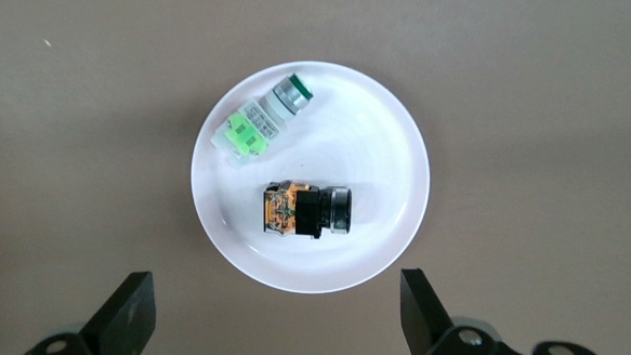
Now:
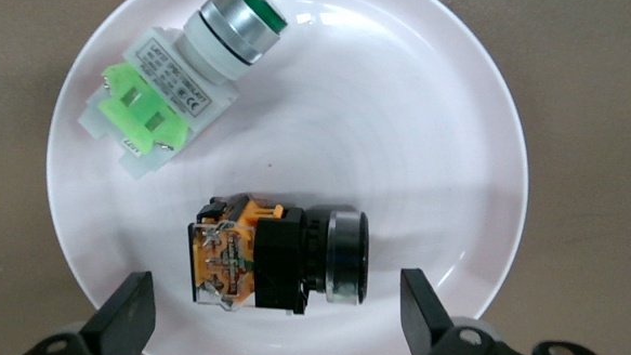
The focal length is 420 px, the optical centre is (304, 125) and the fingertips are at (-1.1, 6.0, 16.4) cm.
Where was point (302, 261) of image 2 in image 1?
[319, 211]
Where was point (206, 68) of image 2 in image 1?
[275, 116]
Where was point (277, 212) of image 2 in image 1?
[306, 187]
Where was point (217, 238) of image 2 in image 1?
[277, 198]
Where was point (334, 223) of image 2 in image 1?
[335, 194]
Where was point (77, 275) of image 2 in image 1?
[202, 220]
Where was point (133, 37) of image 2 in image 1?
[238, 100]
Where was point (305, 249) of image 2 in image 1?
[320, 204]
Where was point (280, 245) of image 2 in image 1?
[309, 202]
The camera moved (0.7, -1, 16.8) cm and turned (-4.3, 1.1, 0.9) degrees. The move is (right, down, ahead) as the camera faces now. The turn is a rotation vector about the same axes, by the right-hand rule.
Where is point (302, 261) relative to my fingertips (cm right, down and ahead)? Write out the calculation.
Same point in image 1: (319, 211)
Lens distortion: small
Without the rotation = (319, 211) rotated by (4.3, -1.1, -0.9) degrees = (312, 178)
Shift in y = 178 - 261 = -83 px
Pixels from centre = 178 - 125 = 53 px
Depth = (focal length · move down - pixels from centre · move ahead) / shift = (420 · (-1) - 53 · 16.8) / (-83) = (-420 - 890.4) / (-83) = -1310.4 / (-83) = 15.8 cm
Right of the camera = (x - centre x) · depth / focal length = (302 - 304) · 15.8 / 420 = -0.1 cm
Down from the camera = (y - centre y) · depth / focal length = (261 - 125) · 15.8 / 420 = 5.1 cm
Offset = (right, down, depth) - fingertips = (-0.1, 5.1, 15.8) - (-1.1, 6.0, 16.4) = (1.0, -0.9, -0.6) cm
Between the fingers? yes
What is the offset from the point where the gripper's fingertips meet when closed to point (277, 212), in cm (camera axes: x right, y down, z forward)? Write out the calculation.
Same point in image 1: (306, 187)
Lens distortion: small
Without the rotation = (306, 187) rotated by (4.3, -1.1, -0.9) degrees = (299, 155)
Shift in y = 155 - 212 = -57 px
Pixels from centre = 155 - 125 = 30 px
Depth = (focal length · move down - pixels from centre · move ahead) / shift = (420 · (-1) - 30 · 16.8) / (-57) = (-420 - 504) / (-57) = -924 / (-57) = 16.2 cm
Right of the camera = (x - centre x) · depth / focal length = (277 - 304) · 16.2 / 420 = -1.0 cm
Down from the camera = (y - centre y) · depth / focal length = (212 - 125) · 16.2 / 420 = 3.4 cm
Offset = (right, down, depth) - fingertips = (-1.0, 3.4, 16.2) - (-1.1, 6.0, 16.4) = (0.1, -2.6, -0.2) cm
Between the fingers? no
